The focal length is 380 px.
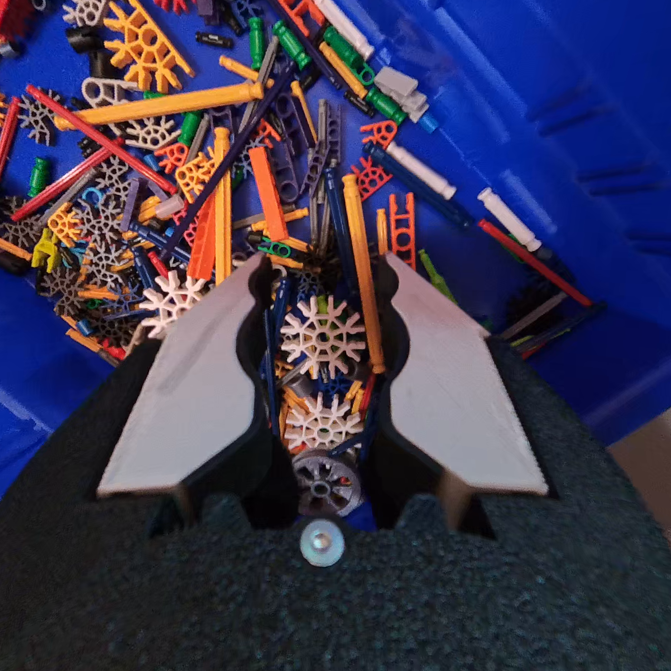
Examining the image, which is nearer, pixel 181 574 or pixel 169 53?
pixel 181 574

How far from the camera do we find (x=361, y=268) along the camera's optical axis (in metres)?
0.153

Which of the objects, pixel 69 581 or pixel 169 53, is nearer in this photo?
pixel 69 581

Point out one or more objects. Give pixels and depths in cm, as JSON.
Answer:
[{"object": "grey wheel hub", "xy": [325, 483], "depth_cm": 19.3}, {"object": "blue bin", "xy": [564, 48], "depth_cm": 7.8}, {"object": "yellow rod", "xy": [362, 271], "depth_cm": 15.3}]

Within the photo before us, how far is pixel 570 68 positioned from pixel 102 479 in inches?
4.92

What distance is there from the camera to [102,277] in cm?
17.2

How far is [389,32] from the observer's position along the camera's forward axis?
12.2cm

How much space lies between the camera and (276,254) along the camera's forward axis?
0.163m

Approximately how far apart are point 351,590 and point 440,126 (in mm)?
156

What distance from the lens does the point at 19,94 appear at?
0.498ft

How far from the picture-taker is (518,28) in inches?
3.28

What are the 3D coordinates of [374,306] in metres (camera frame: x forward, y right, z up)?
(0.158, 0.016, 0.014)

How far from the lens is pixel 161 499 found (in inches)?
2.47

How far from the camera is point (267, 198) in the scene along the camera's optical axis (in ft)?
0.489

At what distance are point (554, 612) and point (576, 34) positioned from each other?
10.1cm

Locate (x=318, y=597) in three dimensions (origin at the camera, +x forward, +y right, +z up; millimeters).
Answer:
(50, -2, -31)

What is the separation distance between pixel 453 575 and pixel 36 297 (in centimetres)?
20.8
